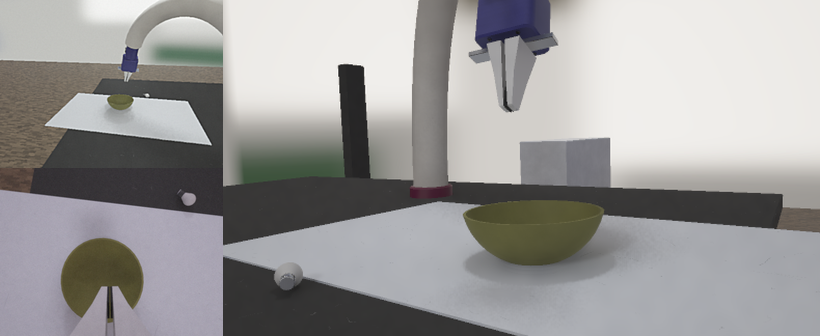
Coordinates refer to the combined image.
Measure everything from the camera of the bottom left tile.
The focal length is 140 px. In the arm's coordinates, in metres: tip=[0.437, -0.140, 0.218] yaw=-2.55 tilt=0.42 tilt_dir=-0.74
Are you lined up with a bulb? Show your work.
Bulb: at (187, 198)
Where the gripper would land: (117, 280)
Error right in the image ≈ 0.140 m
Error up in the image ≈ 0.158 m
Image right, in the arm's axes = (cos(yaw), sin(yaw)) = (cos(-2.55), sin(-2.55)) = (-0.830, -0.558)
Image up, in the arm's axes = (-sin(yaw), cos(yaw)) = (0.558, -0.830)
Move = error right × image right + error up × image up = 0.140 × (-0.830, -0.558) + 0.158 × (0.558, -0.830) = (-0.028, -0.209) m
Target = tip + move = (0.437, -0.140) + (-0.028, -0.209) = (0.409, -0.349) m
Length of the move = √((-0.028)² + (-0.209)²) = 0.211 m
Lined up (within 0.02 m)? 0.211 ≥ 0.02, so no
